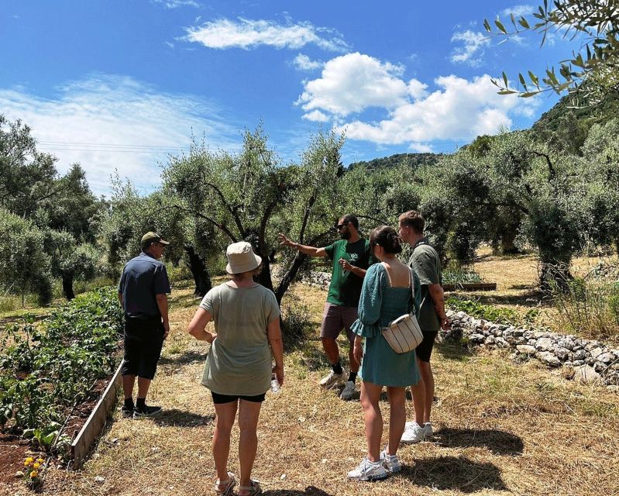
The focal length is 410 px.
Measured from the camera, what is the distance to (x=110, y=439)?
430cm

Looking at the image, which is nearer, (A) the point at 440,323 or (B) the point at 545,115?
(A) the point at 440,323

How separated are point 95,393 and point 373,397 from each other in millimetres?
3842

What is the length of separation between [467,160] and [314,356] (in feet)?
33.4

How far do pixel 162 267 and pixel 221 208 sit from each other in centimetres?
392

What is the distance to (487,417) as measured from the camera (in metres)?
4.60

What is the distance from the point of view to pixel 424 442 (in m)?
4.02

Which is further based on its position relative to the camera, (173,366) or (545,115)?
(545,115)

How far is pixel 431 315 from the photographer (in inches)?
159

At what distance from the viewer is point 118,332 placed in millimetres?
8359

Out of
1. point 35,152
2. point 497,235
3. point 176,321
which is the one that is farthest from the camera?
point 35,152

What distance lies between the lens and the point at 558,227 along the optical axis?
1196 cm

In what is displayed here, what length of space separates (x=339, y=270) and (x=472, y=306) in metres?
5.20

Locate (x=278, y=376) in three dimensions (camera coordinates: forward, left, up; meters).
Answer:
(3.26, 0.25, -1.02)

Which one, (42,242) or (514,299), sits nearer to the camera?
(514,299)

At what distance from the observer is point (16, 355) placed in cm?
551

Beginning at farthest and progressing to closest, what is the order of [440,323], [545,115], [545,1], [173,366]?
[545,115]
[173,366]
[440,323]
[545,1]

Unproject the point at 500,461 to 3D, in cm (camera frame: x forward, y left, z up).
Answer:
(370, -173, -192)

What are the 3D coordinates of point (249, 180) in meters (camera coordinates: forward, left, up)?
(8.55, 1.26, 1.41)

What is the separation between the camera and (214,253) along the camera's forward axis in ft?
43.8

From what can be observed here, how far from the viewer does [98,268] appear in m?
22.6

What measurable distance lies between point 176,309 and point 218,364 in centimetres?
1109

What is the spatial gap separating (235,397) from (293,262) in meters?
5.47
